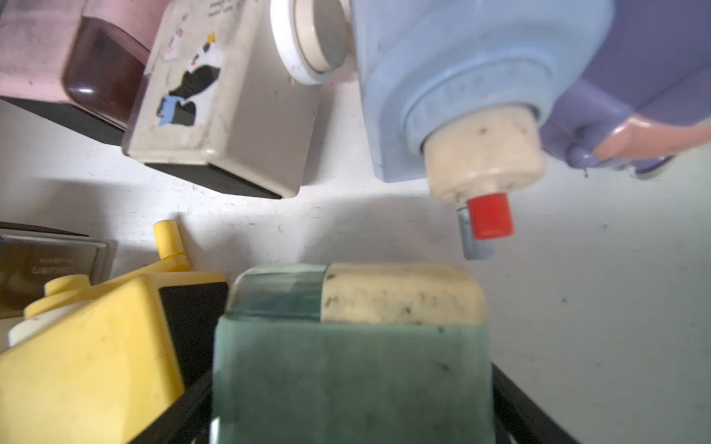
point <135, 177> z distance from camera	15 centimetres
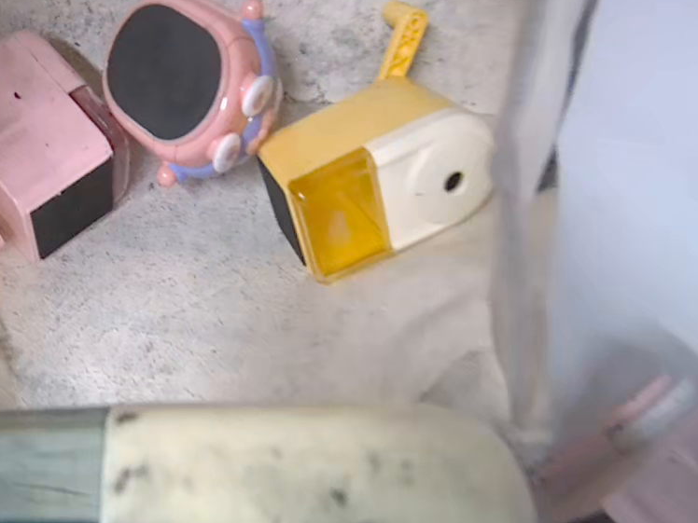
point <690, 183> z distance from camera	39 centimetres
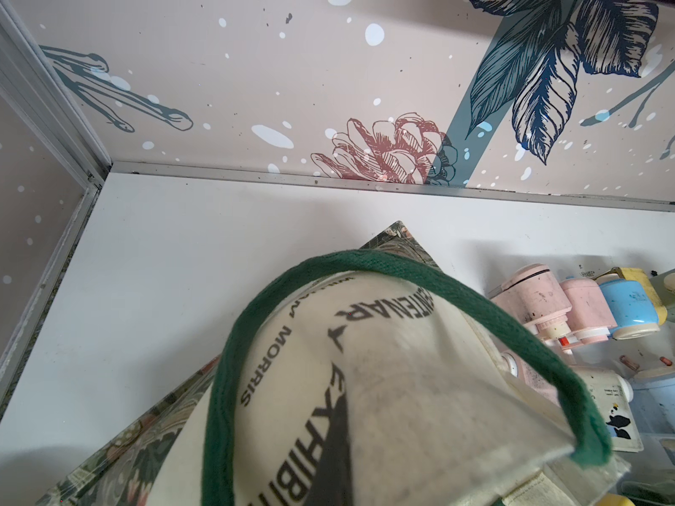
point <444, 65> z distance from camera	37 centimetres
